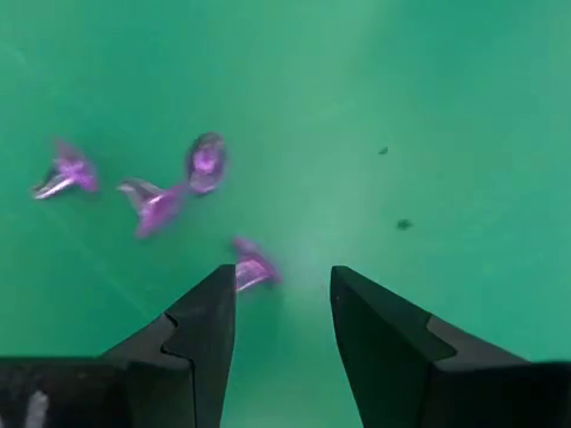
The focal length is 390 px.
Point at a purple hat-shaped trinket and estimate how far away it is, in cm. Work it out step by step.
Location: (206, 155)
Edges: (206, 133), (206, 193)
Span in pixels = 193 - 133 = 60 px
True span ≈ 2.4 cm
Distance from the camera = focal length × true span / span in pixels = 390 × 2.4 / 60 = 15.6 cm
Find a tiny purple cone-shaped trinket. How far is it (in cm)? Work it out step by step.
Location: (71, 171)
Edges: (51, 170), (92, 191)
Span in pixels = √((92 - 51)² + (191 - 170)²) = 46 px
True span ≈ 1.7 cm
Distance from the camera = focal length × true span / span in pixels = 390 × 1.7 / 46 = 14.4 cm
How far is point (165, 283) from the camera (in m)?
0.142
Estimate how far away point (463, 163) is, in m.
0.165
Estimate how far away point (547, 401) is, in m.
0.038
